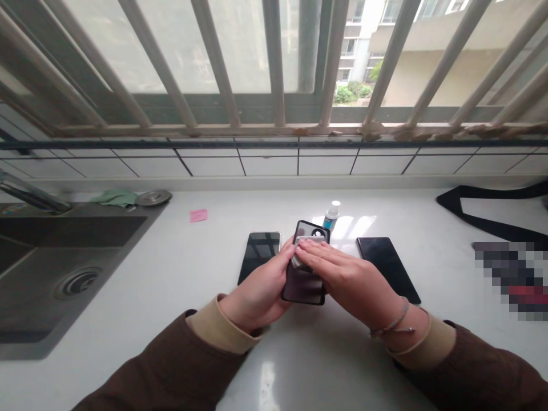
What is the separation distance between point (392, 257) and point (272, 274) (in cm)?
26.1

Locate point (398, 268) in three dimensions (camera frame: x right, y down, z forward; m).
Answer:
(0.237, 0.160, 0.323)

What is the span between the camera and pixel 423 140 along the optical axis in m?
0.39

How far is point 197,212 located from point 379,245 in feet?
1.47

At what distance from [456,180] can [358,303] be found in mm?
556

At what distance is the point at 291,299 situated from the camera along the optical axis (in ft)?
0.84

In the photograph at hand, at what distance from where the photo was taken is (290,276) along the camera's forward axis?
0.895ft

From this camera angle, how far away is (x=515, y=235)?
1.182 feet

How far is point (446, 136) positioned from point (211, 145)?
21.59 inches

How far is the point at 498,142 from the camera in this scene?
37.9 centimetres

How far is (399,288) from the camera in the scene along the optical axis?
11.70 inches

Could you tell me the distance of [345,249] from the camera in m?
0.39

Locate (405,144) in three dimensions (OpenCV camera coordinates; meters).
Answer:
(0.318, -0.196, 0.412)

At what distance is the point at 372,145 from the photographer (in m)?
0.42

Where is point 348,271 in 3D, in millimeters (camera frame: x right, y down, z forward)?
(94, 111, 222)

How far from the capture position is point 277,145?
0.44 m

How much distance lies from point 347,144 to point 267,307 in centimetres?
44.9

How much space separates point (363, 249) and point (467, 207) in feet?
1.02
